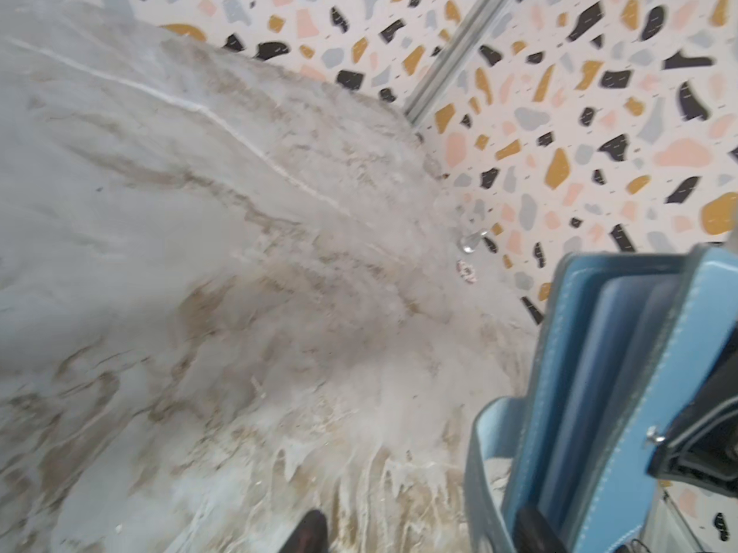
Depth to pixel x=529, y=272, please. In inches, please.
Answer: Relative to the camera, pixel x=529, y=272 sits at a depth of 27.3 inches.
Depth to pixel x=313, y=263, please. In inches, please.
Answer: Relative to the camera, pixel x=313, y=263 sits at a depth of 16.0 inches.
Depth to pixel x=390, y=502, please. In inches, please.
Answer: Relative to the camera, pixel x=390, y=502 sits at a depth of 12.2 inches.
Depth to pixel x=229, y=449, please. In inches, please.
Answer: Relative to the camera, pixel x=229, y=449 sits at a depth of 10.6 inches.
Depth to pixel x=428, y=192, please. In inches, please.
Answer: Relative to the camera, pixel x=428, y=192 sits at a depth of 25.3 inches.
